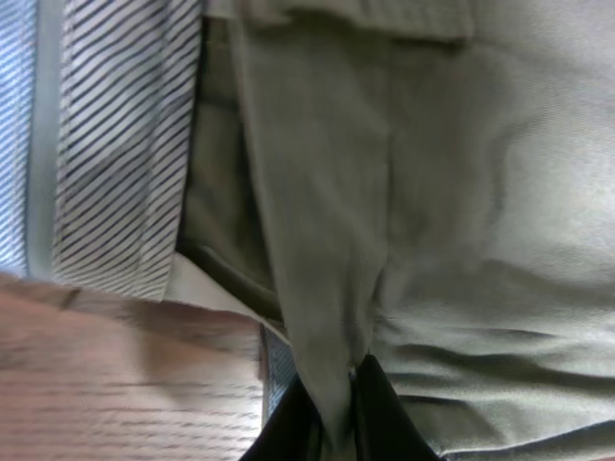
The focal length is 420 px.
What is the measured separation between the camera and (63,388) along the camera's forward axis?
0.353ft

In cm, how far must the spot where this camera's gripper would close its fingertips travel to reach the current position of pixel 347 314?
1.6

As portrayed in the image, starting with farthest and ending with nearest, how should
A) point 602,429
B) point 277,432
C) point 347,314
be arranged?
1. point 602,429
2. point 347,314
3. point 277,432

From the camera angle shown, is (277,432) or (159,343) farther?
(159,343)

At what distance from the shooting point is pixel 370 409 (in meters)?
0.07

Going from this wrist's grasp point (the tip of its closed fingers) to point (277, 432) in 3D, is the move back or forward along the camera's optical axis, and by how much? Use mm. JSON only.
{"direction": "back", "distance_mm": 33}

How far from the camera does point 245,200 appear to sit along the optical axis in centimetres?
8.9

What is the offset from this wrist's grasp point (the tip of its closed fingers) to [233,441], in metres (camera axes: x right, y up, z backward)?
(-0.024, -0.024, -0.020)

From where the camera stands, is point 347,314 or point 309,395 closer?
point 309,395

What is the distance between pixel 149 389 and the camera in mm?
110

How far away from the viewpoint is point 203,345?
10.9 cm

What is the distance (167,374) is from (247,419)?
0.03 m

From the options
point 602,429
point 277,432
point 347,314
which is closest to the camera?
point 277,432

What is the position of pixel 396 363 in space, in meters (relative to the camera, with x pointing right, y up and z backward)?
(0.023, -0.035, -0.108)

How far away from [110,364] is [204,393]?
0.081 feet

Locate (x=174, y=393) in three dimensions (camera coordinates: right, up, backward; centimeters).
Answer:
(-3.5, -4.3, -11.1)

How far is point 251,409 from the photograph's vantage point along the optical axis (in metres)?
0.11

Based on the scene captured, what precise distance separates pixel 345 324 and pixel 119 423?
0.217 ft

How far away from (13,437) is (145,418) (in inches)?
1.27

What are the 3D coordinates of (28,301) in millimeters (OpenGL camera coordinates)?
(-67, -17, -103)

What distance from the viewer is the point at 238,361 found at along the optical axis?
0.11m

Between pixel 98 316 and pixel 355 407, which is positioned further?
pixel 98 316

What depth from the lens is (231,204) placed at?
89 millimetres

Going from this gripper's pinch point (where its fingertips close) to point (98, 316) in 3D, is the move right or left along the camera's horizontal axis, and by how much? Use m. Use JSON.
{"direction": "left", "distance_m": 0.056}

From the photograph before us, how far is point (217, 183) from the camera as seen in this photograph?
88 mm

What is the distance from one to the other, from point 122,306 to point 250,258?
38mm
